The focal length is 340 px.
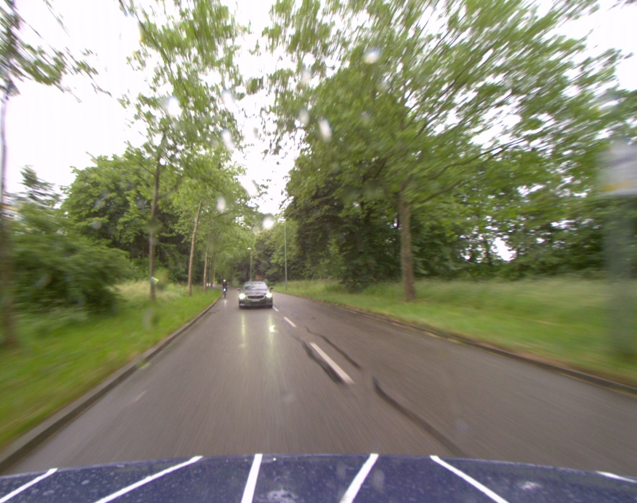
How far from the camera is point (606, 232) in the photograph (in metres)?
25.9

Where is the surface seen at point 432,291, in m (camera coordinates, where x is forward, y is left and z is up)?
(19.73, -5.89, -2.23)

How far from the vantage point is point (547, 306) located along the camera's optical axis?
11311mm

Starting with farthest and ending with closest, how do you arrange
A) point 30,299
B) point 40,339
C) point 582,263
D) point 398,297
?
1. point 582,263
2. point 398,297
3. point 30,299
4. point 40,339

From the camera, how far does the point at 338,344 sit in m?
8.78

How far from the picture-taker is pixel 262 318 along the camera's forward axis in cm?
1445

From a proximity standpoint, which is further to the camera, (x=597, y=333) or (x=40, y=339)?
(x=597, y=333)

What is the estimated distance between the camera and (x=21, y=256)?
8.63 metres

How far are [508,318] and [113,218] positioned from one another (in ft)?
123

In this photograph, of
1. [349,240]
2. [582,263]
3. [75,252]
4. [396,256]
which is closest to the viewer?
[75,252]

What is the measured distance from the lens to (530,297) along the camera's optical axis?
1311 centimetres

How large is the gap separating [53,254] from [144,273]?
25.6 meters

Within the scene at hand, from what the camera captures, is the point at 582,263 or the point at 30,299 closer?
the point at 30,299

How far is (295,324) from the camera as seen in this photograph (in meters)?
12.3

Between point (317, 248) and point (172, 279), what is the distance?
701 inches

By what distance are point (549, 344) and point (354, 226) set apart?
1804 centimetres

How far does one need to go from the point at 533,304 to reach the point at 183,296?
21.3 meters

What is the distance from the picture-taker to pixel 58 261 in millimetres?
9362

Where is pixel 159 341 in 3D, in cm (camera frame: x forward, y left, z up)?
(814, 415, -232)

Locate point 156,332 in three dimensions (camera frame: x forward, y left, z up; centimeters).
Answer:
(885, 459, -225)

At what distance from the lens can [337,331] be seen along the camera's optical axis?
10.9 m

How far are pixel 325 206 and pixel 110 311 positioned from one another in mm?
16837

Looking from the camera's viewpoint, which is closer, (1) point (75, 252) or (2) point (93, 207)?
(1) point (75, 252)
